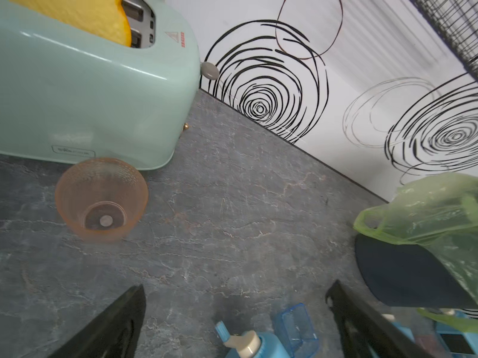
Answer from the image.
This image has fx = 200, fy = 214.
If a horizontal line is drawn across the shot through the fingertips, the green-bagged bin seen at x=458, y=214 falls above it.
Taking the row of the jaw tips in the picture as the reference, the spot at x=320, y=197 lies above it.
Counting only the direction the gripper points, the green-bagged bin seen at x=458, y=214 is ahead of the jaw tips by 19.7 centimetres.
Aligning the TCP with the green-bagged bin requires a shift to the right.
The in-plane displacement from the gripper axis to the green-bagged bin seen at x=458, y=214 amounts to 35.1 centimetres to the right and 9.8 centimetres down.
